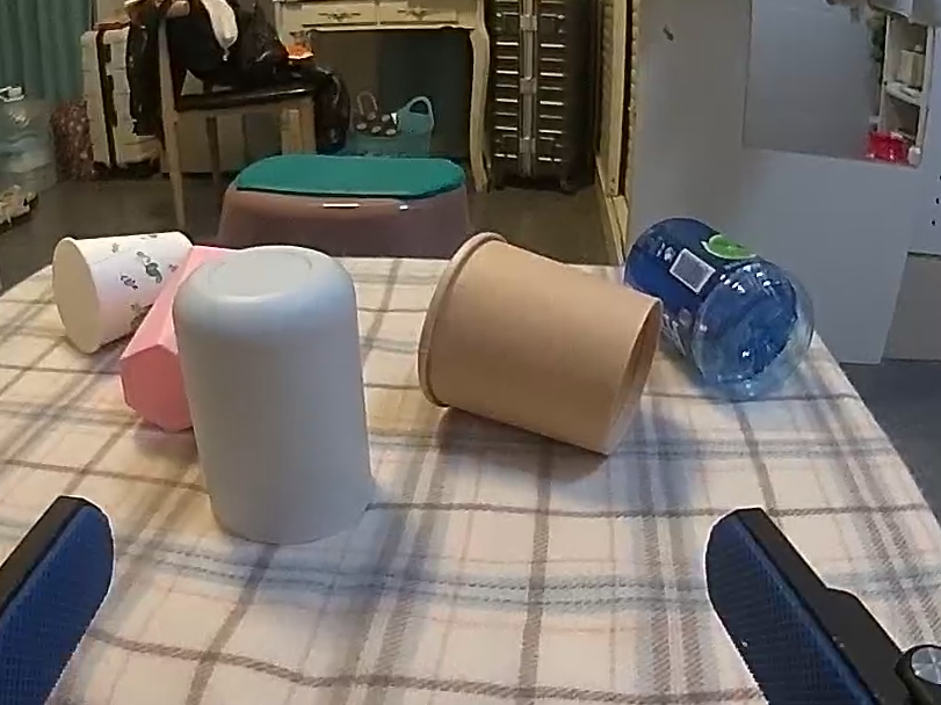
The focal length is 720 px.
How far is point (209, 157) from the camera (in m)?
2.545
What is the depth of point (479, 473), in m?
0.305
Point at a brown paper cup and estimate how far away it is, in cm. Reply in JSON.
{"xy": [526, 340], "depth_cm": 29.3}
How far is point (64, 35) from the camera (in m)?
3.036
